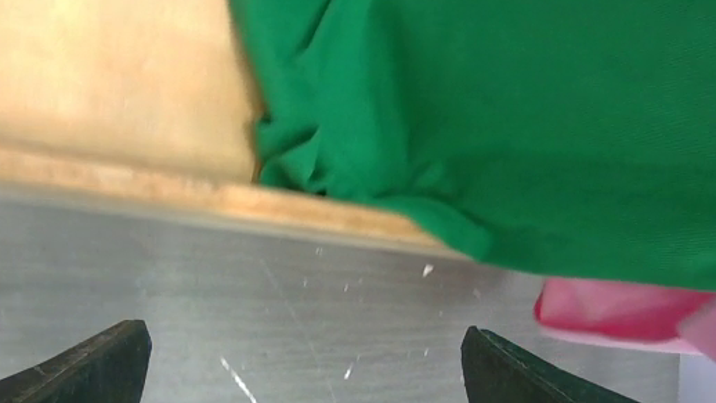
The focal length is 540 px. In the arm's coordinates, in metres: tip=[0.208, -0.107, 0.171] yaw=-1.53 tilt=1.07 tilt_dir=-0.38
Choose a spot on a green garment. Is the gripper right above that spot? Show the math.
Green garment: at (539, 97)
Spot straight below the gripper: (118, 315)
Gap right in the picture ≈ 0.157 m
Gap up in the picture ≈ 0.109 m
Picture right, in the arm's axes = (cos(yaw), sin(yaw)) = (cos(-1.53), sin(-1.53)) = (0.041, -0.999)
Picture up, in the arm's axes = (-sin(yaw), cos(yaw)) = (0.999, 0.041)
Move = gap right × picture right + gap up × picture up = 0.157 × (0.041, -0.999) + 0.109 × (0.999, 0.041) = (0.115, -0.152) m
New position = tip + move = (0.208, -0.107) + (0.115, -0.152) = (0.323, -0.259) m
Length of the move = √(0.115² + (-0.152)²) = 0.191 m
Lined up (within 0.02 m)? 0.191 ≥ 0.02, so no
